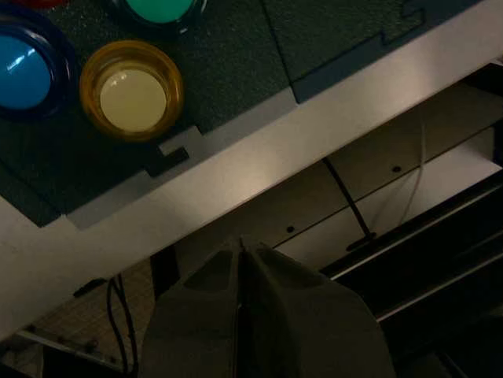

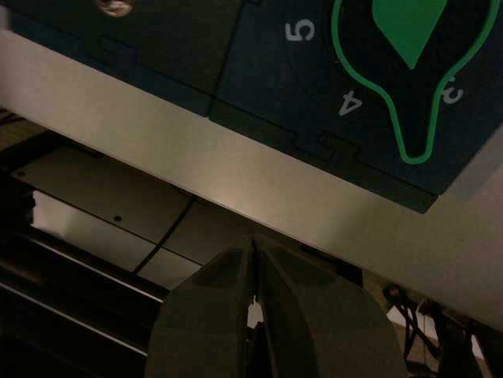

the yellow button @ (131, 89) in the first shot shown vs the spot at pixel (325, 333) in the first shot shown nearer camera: The spot at pixel (325, 333) in the first shot shown.
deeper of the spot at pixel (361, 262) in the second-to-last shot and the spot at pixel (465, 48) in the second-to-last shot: The spot at pixel (361, 262) in the second-to-last shot.
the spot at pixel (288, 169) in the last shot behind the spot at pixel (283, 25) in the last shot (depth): 122mm.
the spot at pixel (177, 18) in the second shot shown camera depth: 130mm.
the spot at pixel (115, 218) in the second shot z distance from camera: 425mm.
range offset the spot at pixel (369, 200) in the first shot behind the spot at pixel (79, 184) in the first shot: 302mm.
